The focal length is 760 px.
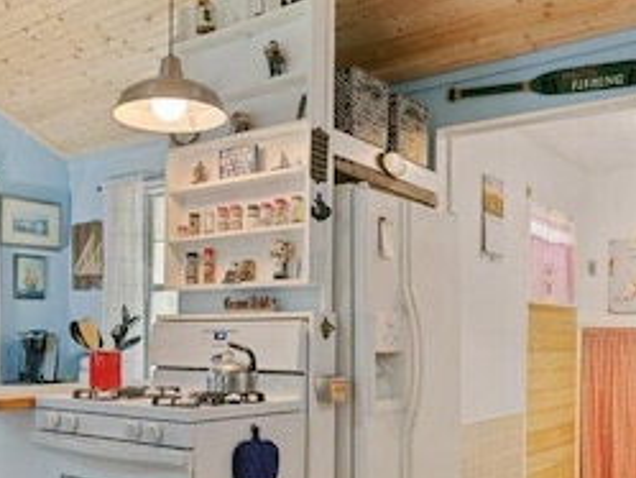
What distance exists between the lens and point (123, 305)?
16.2 ft

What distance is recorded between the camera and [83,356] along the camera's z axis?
5.18 metres

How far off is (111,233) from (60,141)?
31.0 inches

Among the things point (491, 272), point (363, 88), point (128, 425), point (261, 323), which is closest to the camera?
point (128, 425)

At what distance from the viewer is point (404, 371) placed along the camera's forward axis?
3.04 metres

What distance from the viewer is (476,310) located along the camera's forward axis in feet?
14.3

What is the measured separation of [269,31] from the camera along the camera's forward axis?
3159 millimetres

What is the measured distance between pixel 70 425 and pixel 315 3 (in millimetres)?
1772

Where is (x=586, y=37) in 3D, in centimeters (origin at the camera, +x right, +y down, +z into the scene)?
(113, -84, 346)

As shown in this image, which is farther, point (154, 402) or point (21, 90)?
point (21, 90)

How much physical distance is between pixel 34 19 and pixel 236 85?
5.24ft

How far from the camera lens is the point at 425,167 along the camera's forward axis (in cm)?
379

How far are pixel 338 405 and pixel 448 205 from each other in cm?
147

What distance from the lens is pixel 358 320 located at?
2876 millimetres

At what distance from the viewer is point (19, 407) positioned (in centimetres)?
247

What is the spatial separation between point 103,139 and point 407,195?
8.23 feet

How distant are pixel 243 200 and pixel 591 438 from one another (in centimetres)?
363

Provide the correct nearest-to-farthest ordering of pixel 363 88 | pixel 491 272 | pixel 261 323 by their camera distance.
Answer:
1. pixel 261 323
2. pixel 363 88
3. pixel 491 272

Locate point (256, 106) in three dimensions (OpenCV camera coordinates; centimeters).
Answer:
(-26, -52, 318)

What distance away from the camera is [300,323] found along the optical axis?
2.73 metres

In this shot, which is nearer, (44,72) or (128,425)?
(128,425)

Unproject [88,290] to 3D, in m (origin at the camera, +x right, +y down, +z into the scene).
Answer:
(-1.63, 0.37, 5.26)

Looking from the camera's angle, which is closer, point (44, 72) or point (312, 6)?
point (312, 6)
